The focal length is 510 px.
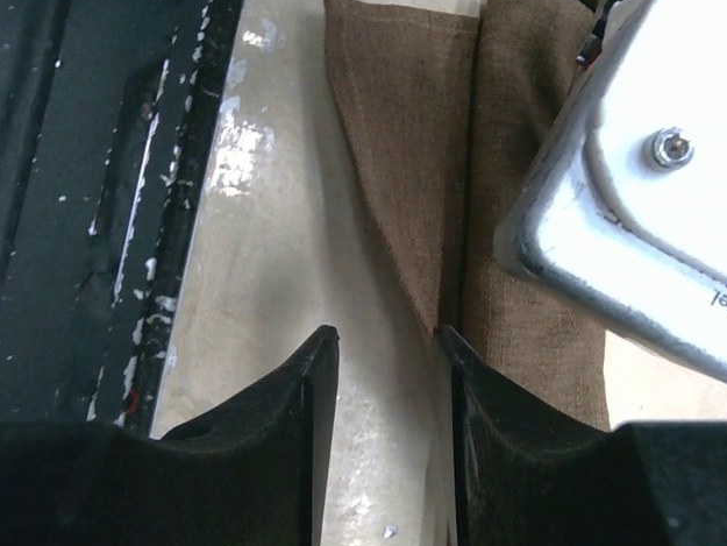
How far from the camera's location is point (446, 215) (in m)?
0.21

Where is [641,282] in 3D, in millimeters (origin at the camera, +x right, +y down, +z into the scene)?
(36, 1, 63)

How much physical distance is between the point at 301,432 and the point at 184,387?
107 millimetres

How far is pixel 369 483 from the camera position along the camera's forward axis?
20.1 cm

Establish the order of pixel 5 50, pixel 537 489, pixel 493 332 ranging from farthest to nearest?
pixel 493 332 → pixel 5 50 → pixel 537 489

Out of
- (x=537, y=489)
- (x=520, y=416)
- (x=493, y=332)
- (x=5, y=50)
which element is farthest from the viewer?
(x=493, y=332)

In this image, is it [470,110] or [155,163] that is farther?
[470,110]

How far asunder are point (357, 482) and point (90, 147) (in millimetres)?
153

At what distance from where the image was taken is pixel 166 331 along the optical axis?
17.3 cm

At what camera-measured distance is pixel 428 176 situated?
0.674 feet

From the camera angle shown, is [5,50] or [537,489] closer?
[537,489]

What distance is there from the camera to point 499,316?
0.642 feet

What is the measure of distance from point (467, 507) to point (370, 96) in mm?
160

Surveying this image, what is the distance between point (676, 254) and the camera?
0.06 m

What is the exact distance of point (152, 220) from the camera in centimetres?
17.1

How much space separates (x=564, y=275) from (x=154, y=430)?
0.15m

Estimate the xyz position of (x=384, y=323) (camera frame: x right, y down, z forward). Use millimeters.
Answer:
(9, 20, 204)

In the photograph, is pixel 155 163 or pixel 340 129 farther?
pixel 340 129

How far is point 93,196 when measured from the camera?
0.536ft

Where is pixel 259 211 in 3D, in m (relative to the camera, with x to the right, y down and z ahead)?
(-0.037, -0.022, 0.187)

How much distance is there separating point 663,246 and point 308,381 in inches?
2.53

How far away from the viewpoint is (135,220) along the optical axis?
0.552 ft

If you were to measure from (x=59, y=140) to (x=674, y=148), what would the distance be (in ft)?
0.55
